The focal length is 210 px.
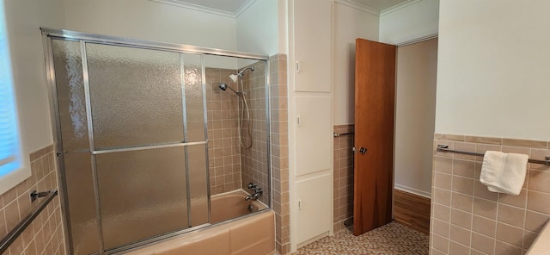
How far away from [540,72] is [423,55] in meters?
2.40

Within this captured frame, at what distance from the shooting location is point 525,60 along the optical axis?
1.17 meters

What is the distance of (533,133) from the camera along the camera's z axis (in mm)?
1166

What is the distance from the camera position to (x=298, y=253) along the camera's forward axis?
6.83 ft

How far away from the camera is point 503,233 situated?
1290 mm

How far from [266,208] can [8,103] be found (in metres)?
1.89

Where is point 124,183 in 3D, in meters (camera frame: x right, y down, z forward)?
(-1.20, 0.45, 1.70)

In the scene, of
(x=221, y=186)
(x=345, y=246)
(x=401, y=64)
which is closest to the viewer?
(x=345, y=246)

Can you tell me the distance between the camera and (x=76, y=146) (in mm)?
1477

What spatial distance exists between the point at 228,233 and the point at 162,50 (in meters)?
1.62

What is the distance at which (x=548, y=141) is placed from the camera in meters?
1.13

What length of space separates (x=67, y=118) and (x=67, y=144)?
0.17 metres

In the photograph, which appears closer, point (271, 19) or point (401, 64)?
point (271, 19)

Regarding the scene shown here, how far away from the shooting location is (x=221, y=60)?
2510mm

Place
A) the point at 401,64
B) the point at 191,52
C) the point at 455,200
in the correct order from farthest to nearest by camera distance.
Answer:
the point at 401,64 > the point at 191,52 > the point at 455,200

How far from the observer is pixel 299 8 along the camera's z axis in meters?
1.93

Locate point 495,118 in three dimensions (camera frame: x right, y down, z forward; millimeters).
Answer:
(1321, -54, 1277)

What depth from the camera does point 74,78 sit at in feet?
4.74

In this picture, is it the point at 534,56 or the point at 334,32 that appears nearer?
the point at 534,56

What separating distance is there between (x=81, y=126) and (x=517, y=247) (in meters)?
2.87

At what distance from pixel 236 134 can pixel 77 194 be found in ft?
5.04

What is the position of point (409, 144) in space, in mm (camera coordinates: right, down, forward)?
(2202, 274, 3490)

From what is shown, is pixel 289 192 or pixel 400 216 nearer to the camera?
pixel 289 192
